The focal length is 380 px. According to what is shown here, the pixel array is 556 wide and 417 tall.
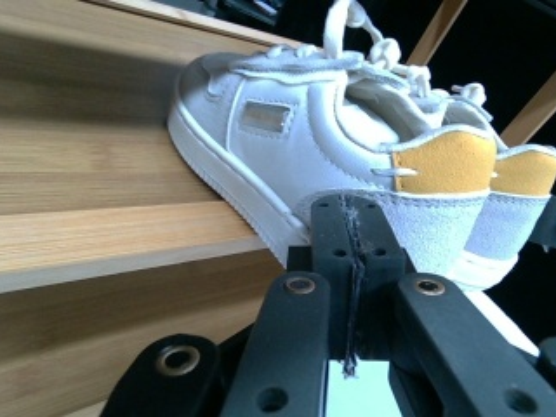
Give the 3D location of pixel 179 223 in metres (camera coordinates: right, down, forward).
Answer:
(-0.036, 0.005, 0.144)

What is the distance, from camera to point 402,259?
7.8 centimetres

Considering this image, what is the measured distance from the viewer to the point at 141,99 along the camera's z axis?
0.198 meters

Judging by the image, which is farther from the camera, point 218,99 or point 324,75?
point 218,99

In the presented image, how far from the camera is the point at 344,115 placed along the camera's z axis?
12.6 cm

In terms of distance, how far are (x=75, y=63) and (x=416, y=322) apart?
0.206 metres

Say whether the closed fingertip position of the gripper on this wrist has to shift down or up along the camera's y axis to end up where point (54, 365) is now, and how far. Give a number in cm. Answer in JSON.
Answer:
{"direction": "down", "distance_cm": 9.7}

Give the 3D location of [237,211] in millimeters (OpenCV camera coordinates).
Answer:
(-16, 1, 156)

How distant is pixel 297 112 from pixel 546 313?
3.443 ft

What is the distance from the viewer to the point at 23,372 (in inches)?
9.97

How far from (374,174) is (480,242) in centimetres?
10.2

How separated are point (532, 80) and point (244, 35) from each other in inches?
38.22

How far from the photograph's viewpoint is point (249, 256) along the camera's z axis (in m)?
0.398

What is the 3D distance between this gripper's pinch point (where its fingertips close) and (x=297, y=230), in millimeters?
17

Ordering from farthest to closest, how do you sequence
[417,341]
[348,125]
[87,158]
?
[87,158] > [348,125] > [417,341]

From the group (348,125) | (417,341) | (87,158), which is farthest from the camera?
(87,158)

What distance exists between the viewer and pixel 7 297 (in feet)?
0.925

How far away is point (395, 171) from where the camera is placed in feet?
0.373

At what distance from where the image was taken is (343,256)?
0.272ft

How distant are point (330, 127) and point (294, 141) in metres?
0.014

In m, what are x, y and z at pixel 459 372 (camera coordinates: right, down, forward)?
(0.025, 0.023, 0.050)

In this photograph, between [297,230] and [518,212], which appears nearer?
[297,230]

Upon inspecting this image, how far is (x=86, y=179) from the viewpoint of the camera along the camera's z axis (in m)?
0.145

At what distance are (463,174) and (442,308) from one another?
6.7 centimetres

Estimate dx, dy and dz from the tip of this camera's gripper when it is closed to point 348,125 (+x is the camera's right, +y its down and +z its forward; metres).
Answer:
(0.003, -0.034, 0.009)

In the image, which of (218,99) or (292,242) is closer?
(292,242)

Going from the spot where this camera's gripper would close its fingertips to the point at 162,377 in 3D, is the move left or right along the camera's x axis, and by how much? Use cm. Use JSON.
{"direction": "left", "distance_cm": 3.6}
